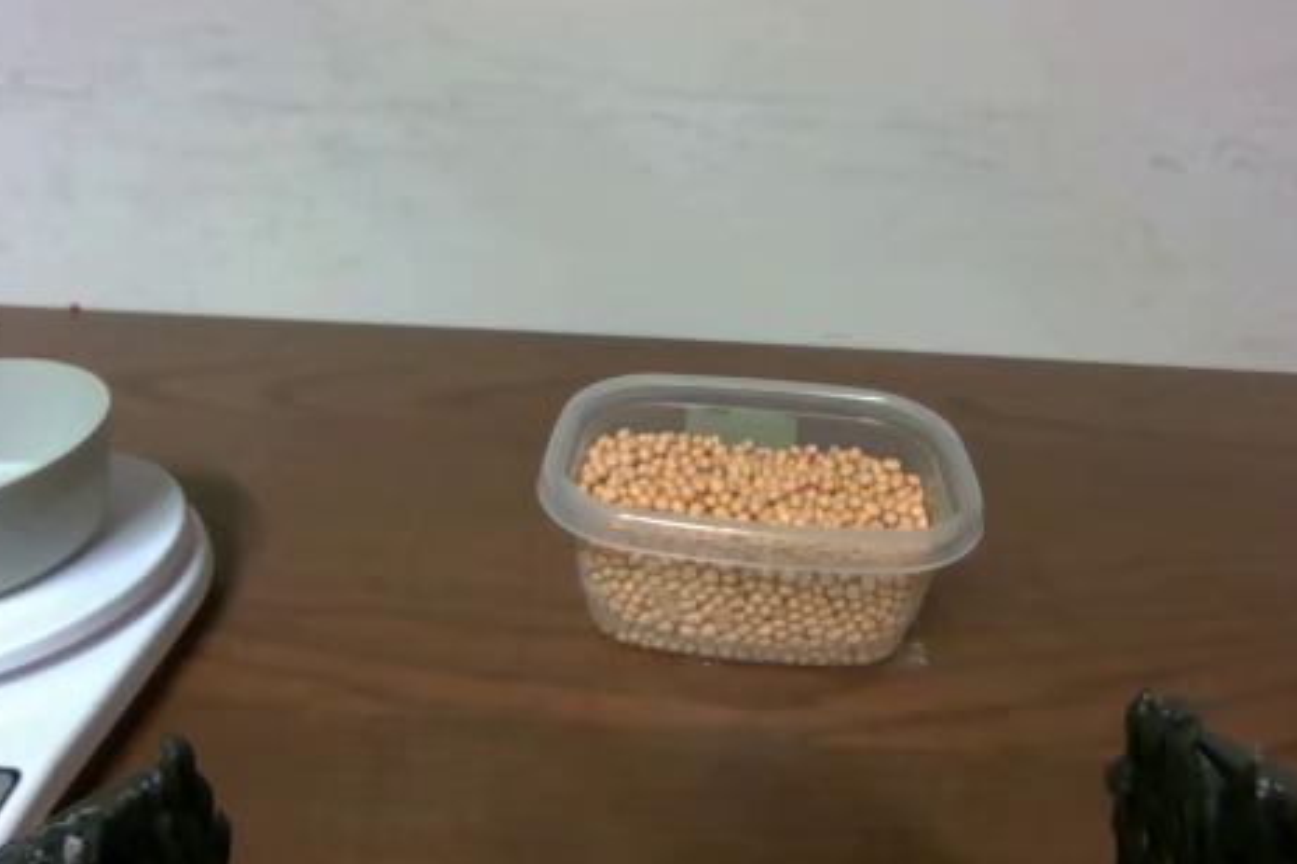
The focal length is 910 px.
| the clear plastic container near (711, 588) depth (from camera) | 31.8 centimetres |
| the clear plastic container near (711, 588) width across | 14.7 centimetres |
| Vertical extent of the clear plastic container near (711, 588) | 7.1 centimetres |
